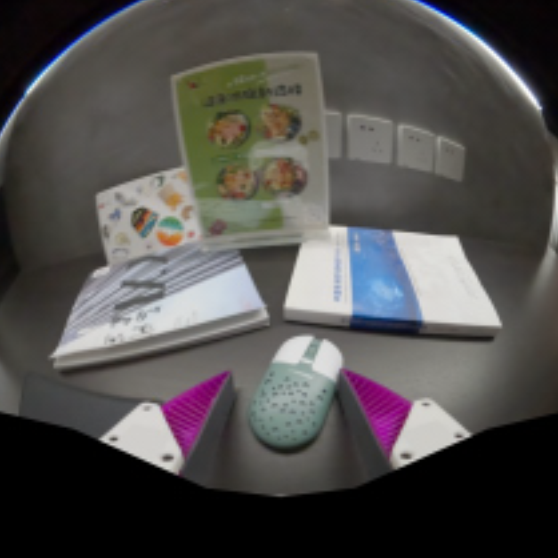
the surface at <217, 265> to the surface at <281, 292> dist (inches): 4.2
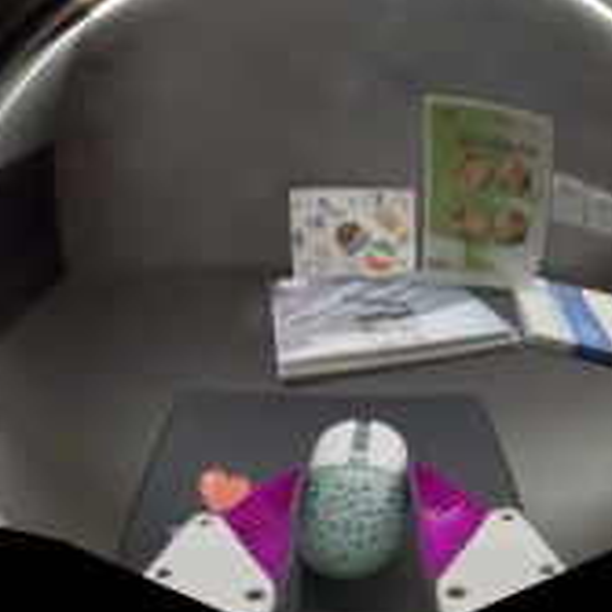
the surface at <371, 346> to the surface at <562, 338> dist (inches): 10.6
